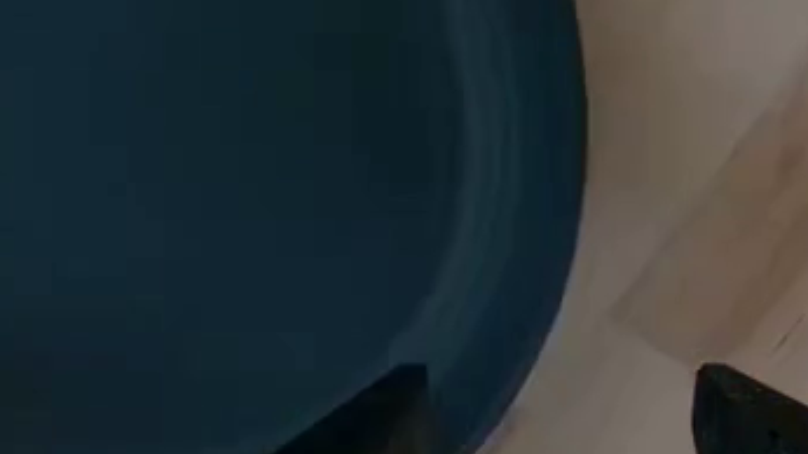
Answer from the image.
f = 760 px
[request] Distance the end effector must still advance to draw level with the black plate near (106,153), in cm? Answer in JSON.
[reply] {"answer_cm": 6.0}
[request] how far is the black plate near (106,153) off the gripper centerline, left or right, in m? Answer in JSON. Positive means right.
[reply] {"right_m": -0.094}
